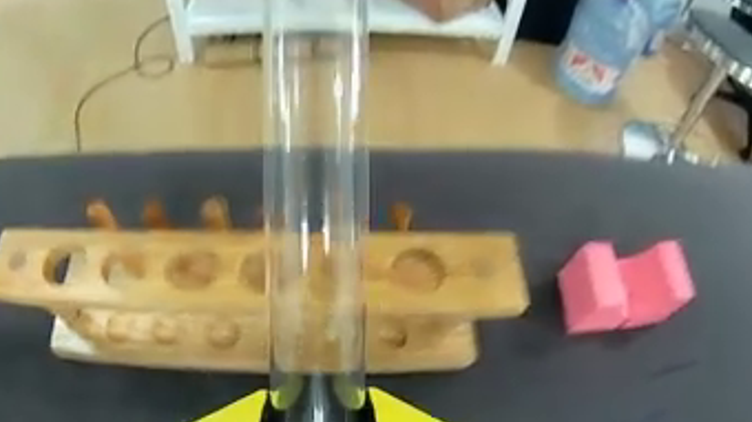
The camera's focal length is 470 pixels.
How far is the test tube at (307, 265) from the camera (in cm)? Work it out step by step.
True span ≈ 1.9 cm
Opposite edges: (268, 265), (361, 265)
Span in the image = 361 - 268 = 93 px
Distance from the camera = focal length × true span / span in the image = 470 × 1.9 / 93 = 9.6 cm
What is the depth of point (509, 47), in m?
1.517
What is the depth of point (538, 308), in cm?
26.9
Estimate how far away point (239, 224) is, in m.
0.296
